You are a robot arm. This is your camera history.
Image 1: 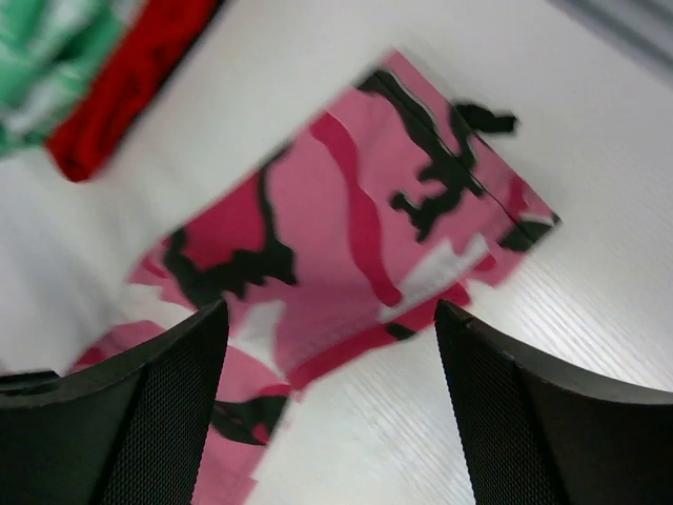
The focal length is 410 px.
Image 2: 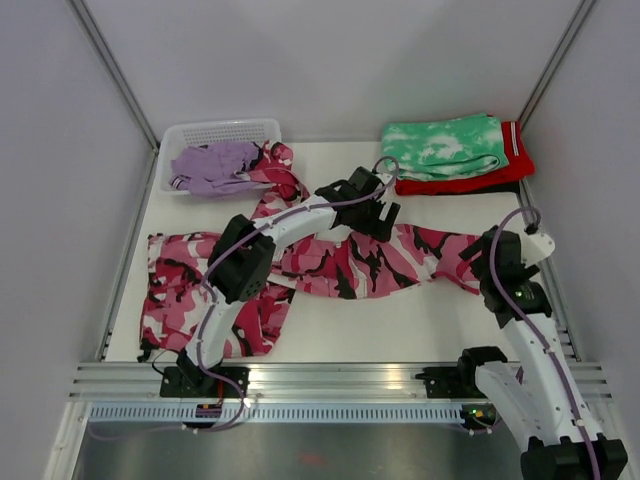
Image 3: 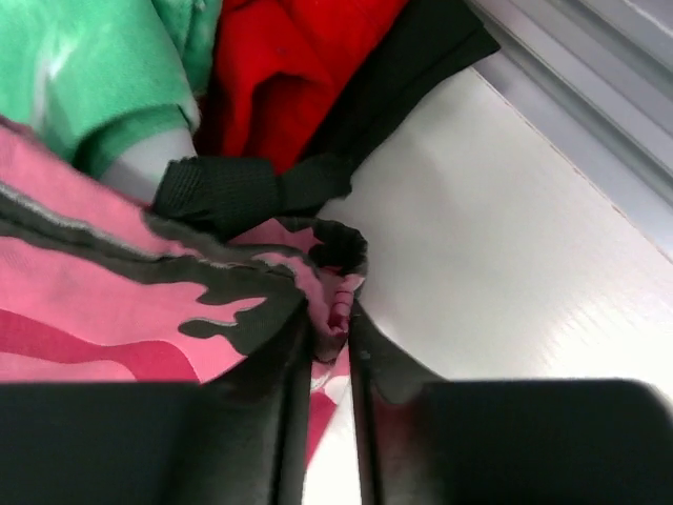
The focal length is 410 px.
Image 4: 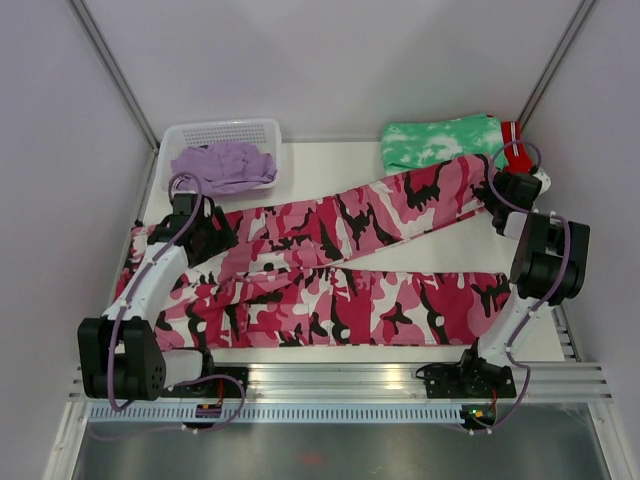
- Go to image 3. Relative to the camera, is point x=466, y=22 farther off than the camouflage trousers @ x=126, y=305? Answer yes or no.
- yes
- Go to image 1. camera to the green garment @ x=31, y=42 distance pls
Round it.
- about 29 cm
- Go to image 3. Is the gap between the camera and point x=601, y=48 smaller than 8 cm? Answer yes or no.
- no
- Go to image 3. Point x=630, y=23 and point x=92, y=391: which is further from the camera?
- point x=630, y=23
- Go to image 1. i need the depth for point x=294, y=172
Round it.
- about 31 cm
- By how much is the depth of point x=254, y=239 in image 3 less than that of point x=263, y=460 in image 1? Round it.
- 18 cm
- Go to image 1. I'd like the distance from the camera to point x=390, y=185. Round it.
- about 29 cm
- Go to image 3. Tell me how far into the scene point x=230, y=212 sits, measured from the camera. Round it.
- about 12 cm
